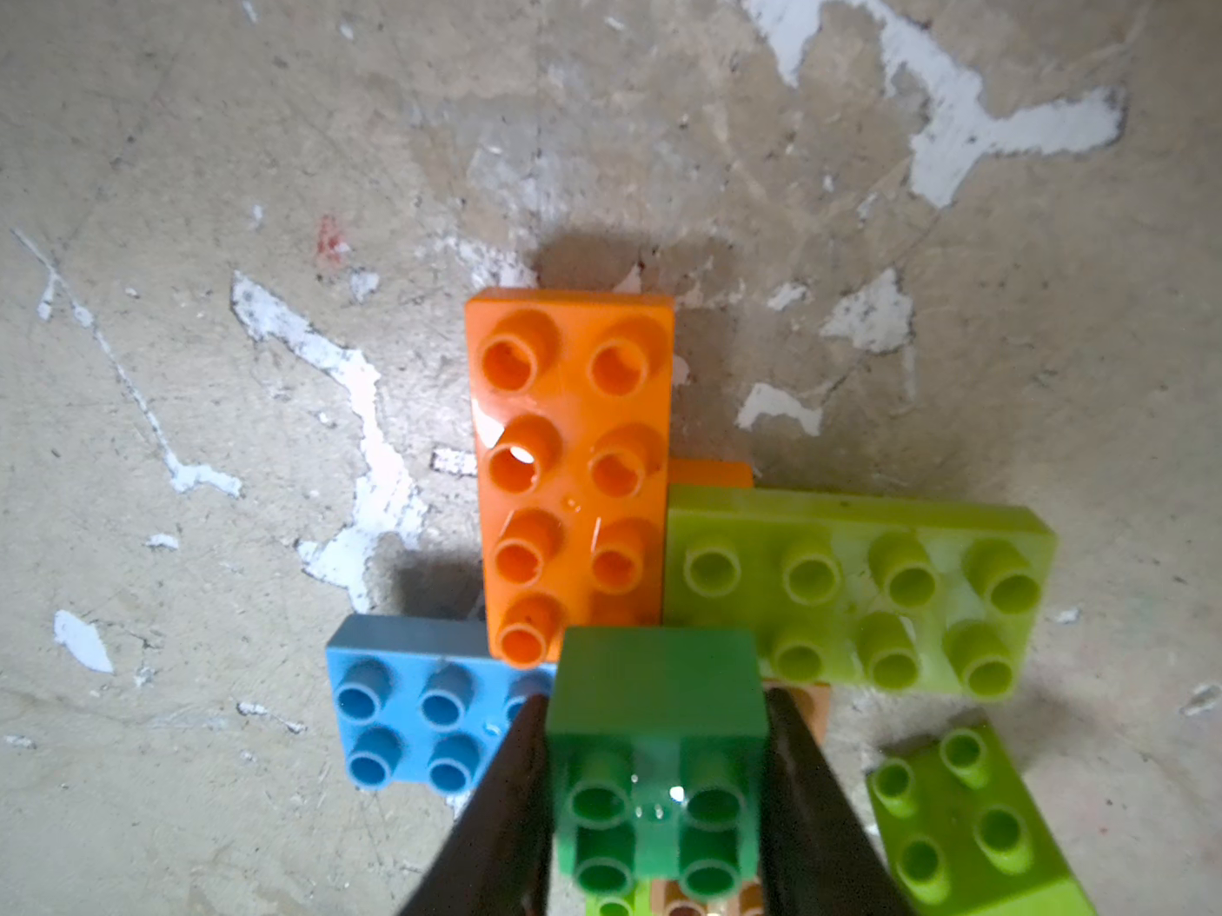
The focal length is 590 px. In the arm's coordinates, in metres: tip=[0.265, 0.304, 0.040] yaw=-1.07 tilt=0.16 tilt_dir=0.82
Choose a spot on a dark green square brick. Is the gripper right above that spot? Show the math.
Dark green square brick: at (656, 740)
Spot straight below the gripper: (652, 726)
Error right in the picture ≈ 0.000 m
Error up in the picture ≈ 0.009 m (measured parallel to the ground, though from here the point appears below the landing spot)
Picture right, in the arm's axes = (cos(yaw), sin(yaw)) = (cos(-1.07), sin(-1.07)) = (0.480, -0.877)
Picture up, in the arm's axes = (-sin(yaw), cos(yaw)) = (0.877, 0.480)
Move = error right * picture right + error up * picture up = 0.000 * (0.480, -0.877) + 0.009 * (0.877, 0.480) = (0.008, 0.004) m
New position = tip + move = (0.265, 0.304) + (0.008, 0.004) = (0.273, 0.308) m
Length of the move = sqrt(0.008^2 + 0.004^2) = 0.009 m
Lined up (within 0.02 m)? 0.009 < 0.02, so yes
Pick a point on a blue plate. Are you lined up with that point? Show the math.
Blue plate: at (412, 713)
Spot straight below the gripper: (652, 726)
Error right in the picture ≈ -0.048 m
Error up in the picture ≈ -0.014 m (measured parallel to the ground, though from here the point appears above the landing spot)
Picture right, in the arm's axes = (cos(yaw), sin(yaw)) = (cos(-1.07), sin(-1.07)) = (0.480, -0.877)
Picture up, in the arm's axes = (-sin(yaw), cos(yaw)) = (0.877, 0.480)
Move = error right * picture right + error up * picture up = -0.048 * (0.480, -0.877) + (-0.014) * (0.877, 0.480) = (-0.035, 0.035) m
New position = tip + move = (0.265, 0.304) + (-0.035, 0.035) = (0.230, 0.339) m
Length of the move = sqrt((-0.035)^2 + 0.035^2) = 0.049 m
Lined up (within 0.02 m)? 0.049 >= 0.02, so no
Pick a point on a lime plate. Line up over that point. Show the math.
Lime plate: at (858, 585)
Spot straight below the gripper: (652, 726)
Error right in the picture ≈ 0.034 m
Error up in the picture ≈ 0.018 m
Picture right, in the arm's axes = (cos(yaw), sin(yaw)) = (cos(-1.07), sin(-1.07)) = (0.480, -0.877)
Picture up, in the arm's axes = (-sin(yaw), cos(yaw)) = (0.877, 0.480)
Move = error right * picture right + error up * picture up = 0.034 * (0.480, -0.877) + 0.018 * (0.877, 0.480) = (0.032, -0.021) m
New position = tip + move = (0.265, 0.304) + (0.032, -0.021) = (0.297, 0.283) m
Length of the move = sqrt(0.032^2 + (-0.021)^2) = 0.038 m
Lined up before the move (within 0.02 m)? 0.038 >= 0.02, so no
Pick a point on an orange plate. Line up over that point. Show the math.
Orange plate: at (573, 467)
Spot straight below the gripper: (652, 726)
Error right in the picture ≈ -0.013 m
Error up in the picture ≈ 0.038 m
Picture right, in the arm's axes = (cos(yaw), sin(yaw)) = (cos(-1.07), sin(-1.07)) = (0.480, -0.877)
Picture up, in the arm's axes = (-sin(yaw), cos(yaw)) = (0.877, 0.480)
Move = error right * picture right + error up * picture up = -0.013 * (0.480, -0.877) + 0.038 * (0.877, 0.480) = (0.027, 0.030) m
New position = tip + move = (0.265, 0.304) + (0.027, 0.030) = (0.292, 0.334) m
Length of the move = sqrt(0.027^2 + 0.030^2) = 0.040 m
Lined up before the move (within 0.02 m)? 0.040 >= 0.02, so no
